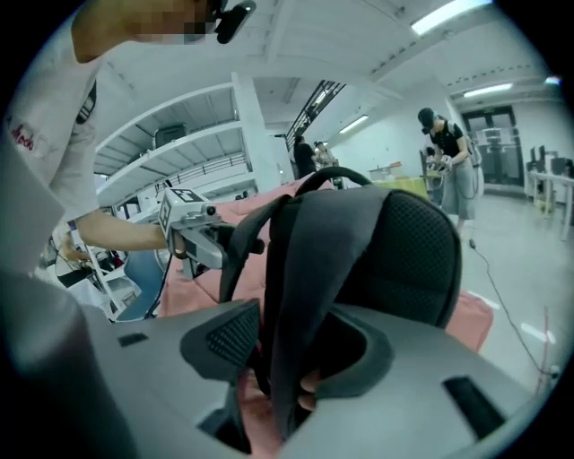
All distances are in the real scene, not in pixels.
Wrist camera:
[INFO] spatial distance pixel (348,142) to pixel (200,238): 5.54 meters
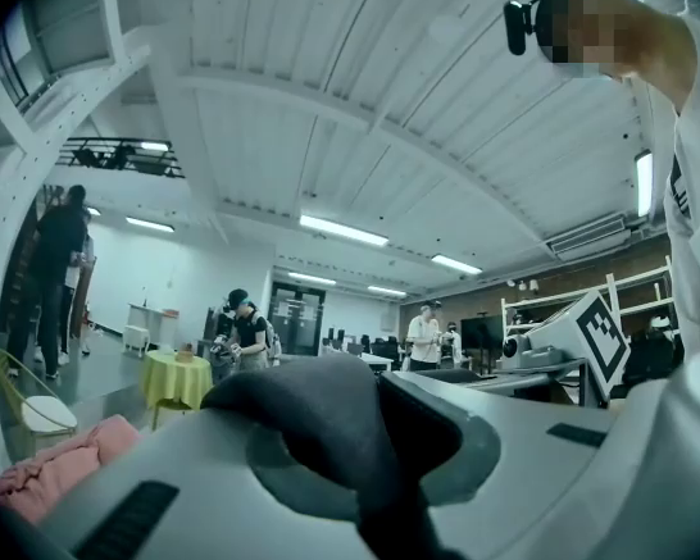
[INFO] spatial distance pixel (330,167) to pixel (496,130): 1.70 meters
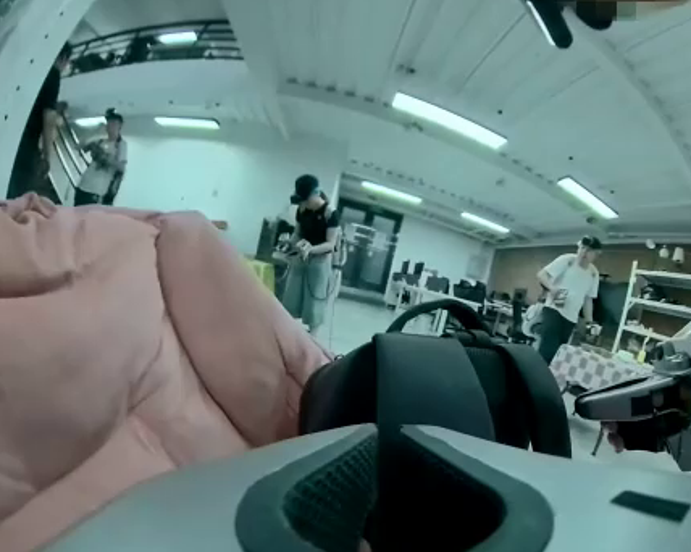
[INFO] spatial distance pixel (249,292) to pixel (480,254): 5.46 meters
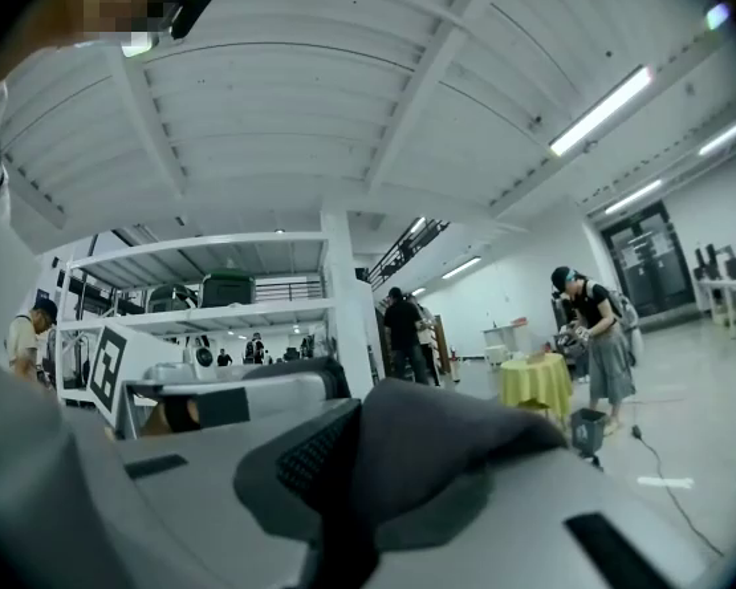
[INFO] spatial distance pixel (454,187) to pixel (425,151): 0.77 meters
